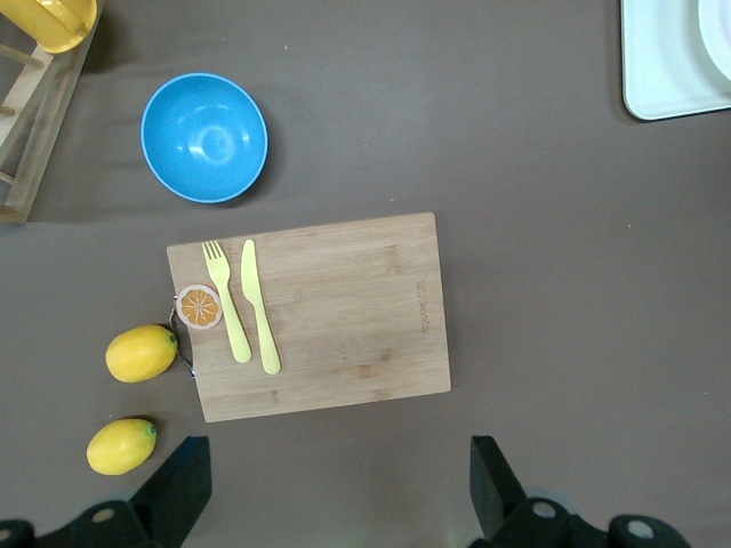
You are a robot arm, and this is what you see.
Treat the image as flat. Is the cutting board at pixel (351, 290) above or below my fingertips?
above
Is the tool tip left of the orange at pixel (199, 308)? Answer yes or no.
no
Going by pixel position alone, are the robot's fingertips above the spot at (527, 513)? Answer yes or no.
yes
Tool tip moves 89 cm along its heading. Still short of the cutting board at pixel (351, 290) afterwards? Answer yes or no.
no
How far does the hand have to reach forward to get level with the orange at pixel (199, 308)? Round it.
38 cm
